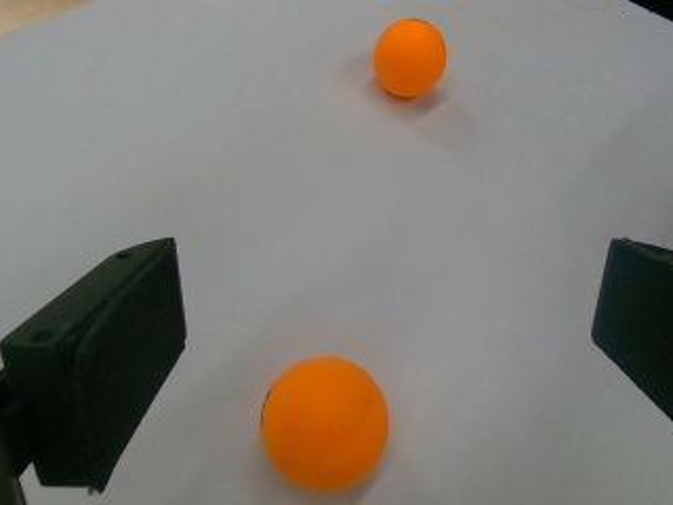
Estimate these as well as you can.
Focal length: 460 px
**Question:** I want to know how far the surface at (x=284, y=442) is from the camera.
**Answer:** Looks like 13.2 cm.

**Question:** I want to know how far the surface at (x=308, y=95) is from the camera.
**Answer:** Looks like 25.2 cm.

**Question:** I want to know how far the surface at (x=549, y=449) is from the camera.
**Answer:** Looks like 16.7 cm.

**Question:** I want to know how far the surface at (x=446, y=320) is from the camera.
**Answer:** Looks like 19.0 cm.

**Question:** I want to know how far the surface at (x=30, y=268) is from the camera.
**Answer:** Looks like 18.1 cm.

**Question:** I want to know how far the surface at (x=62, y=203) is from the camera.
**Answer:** Looks like 19.9 cm.

